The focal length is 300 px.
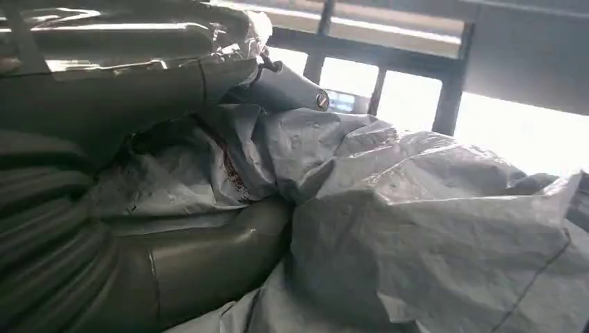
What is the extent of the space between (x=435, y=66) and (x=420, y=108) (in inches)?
11.30

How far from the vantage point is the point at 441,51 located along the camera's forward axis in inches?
76.46

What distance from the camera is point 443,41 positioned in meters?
1.946

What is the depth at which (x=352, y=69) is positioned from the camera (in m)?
2.004

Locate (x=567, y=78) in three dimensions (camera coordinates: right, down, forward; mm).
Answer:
(1787, -598, 1964)

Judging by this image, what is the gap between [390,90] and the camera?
1.981m

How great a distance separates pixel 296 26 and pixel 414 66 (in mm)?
826

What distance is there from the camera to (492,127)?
1902 mm

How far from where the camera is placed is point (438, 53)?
6.366 ft

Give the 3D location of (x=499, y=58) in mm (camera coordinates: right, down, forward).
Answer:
(1350, -740, 1984)

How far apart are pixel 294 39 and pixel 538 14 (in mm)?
1684

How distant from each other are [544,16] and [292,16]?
1.719 meters

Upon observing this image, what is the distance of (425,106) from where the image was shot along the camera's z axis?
1.965 metres

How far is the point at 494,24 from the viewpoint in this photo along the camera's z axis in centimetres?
200.9

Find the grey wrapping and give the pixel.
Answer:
[416, 228]
